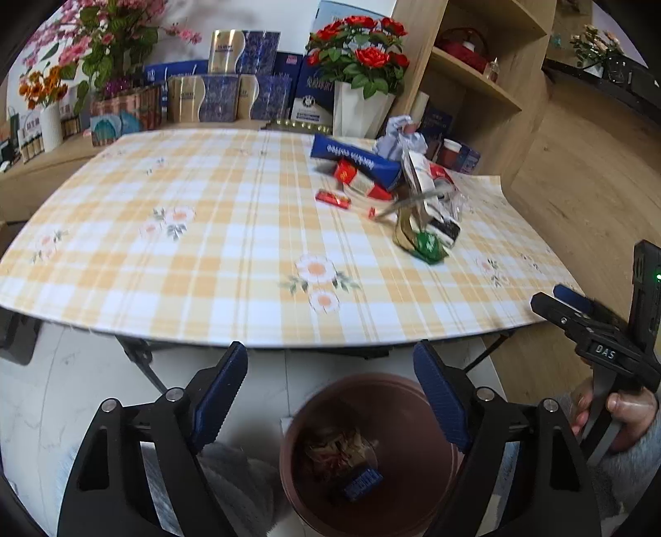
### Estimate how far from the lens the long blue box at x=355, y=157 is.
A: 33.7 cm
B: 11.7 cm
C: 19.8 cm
A: 33.7 cm

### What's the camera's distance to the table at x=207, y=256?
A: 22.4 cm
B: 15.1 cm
A: 22.4 cm

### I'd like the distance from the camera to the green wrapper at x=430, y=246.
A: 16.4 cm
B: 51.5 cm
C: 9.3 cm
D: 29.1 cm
D: 29.1 cm

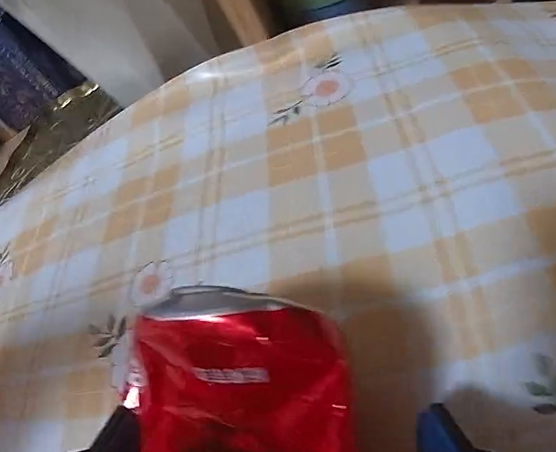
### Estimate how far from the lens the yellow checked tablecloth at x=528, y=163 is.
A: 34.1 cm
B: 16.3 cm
B: 16.3 cm

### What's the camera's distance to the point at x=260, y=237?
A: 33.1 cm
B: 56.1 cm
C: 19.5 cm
C: 19.5 cm

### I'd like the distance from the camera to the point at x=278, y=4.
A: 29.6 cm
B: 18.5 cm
A: 29.6 cm

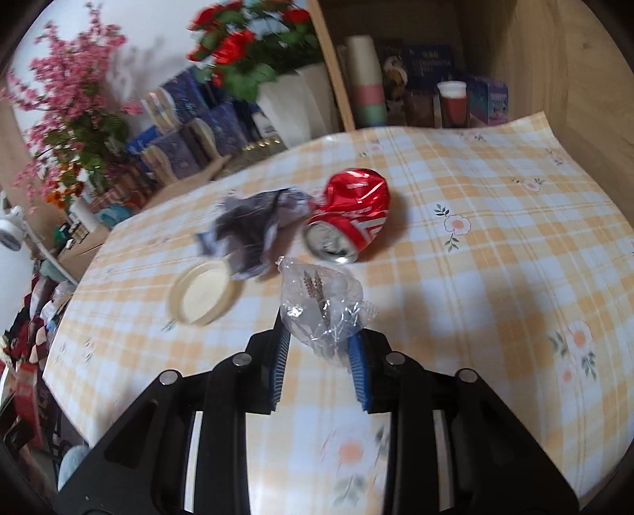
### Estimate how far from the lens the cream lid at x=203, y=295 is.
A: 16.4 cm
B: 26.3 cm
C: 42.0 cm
B: 26.3 cm

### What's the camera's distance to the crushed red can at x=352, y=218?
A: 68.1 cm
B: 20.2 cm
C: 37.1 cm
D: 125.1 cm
B: 20.2 cm

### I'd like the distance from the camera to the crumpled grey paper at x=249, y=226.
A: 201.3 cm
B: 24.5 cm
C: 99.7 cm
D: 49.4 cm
B: 24.5 cm

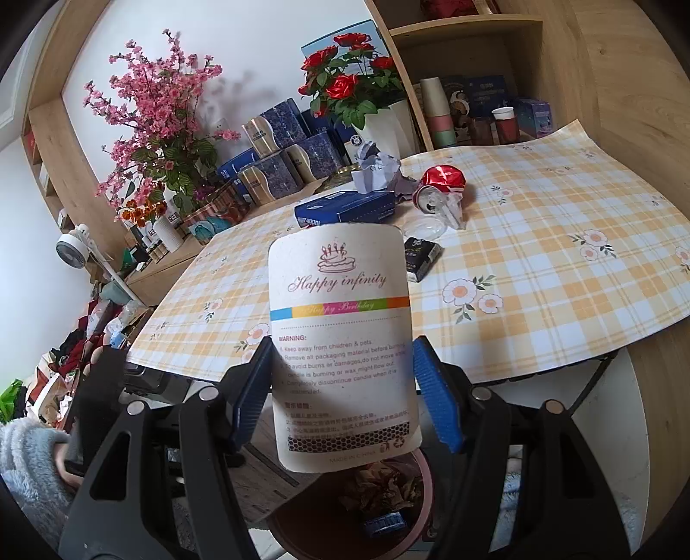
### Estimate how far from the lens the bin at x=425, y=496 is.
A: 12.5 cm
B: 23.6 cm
B: 23.6 cm

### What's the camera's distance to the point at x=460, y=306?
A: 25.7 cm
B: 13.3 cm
A: 25.7 cm

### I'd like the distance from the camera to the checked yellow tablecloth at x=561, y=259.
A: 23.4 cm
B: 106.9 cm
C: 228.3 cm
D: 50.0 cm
A: 23.4 cm

